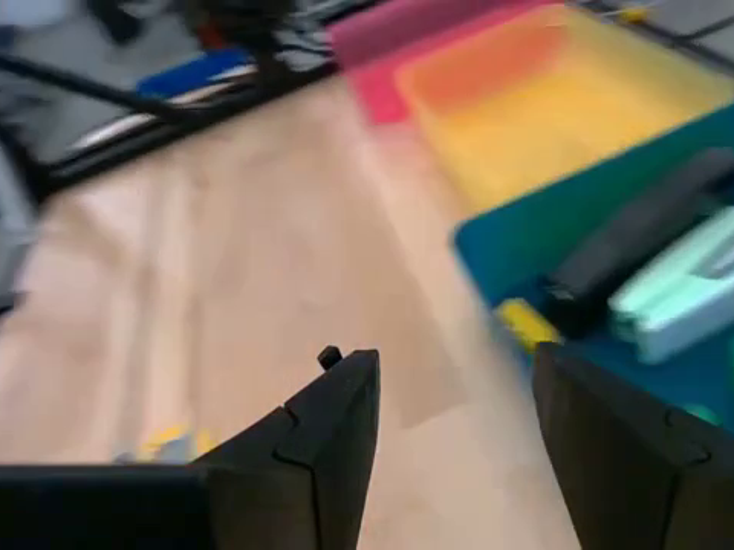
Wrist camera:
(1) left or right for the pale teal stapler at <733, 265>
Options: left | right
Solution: right
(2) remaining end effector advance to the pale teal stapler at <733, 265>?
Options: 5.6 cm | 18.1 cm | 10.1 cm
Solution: 18.1 cm
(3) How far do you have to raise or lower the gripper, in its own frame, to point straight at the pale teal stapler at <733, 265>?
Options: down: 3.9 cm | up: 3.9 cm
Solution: down: 3.9 cm
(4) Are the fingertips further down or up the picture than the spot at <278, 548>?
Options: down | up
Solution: up
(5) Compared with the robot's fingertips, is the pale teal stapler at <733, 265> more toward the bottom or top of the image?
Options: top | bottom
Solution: top
